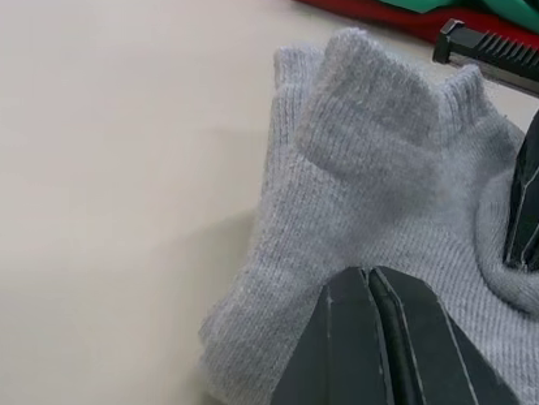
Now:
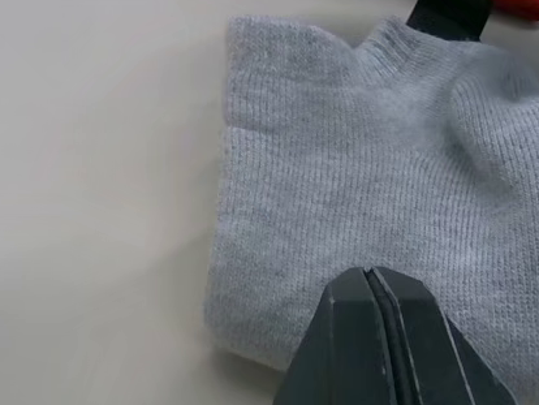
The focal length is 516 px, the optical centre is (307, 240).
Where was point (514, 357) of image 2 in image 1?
out of view
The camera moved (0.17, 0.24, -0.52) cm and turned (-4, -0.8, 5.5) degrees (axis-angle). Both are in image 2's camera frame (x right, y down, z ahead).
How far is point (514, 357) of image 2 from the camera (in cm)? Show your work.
Match in image 1: out of view, so can't triangulate
Estimated depth ≈ 9.5 cm
